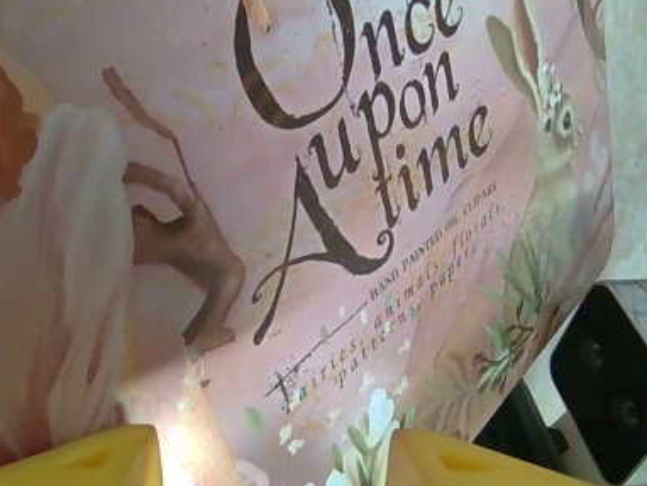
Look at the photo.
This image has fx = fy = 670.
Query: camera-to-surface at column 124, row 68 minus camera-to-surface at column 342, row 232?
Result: -38 mm.
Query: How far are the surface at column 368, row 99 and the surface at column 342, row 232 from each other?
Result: 24 mm.
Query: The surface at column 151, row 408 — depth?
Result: 95 mm.
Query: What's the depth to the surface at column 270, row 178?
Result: 104 mm.
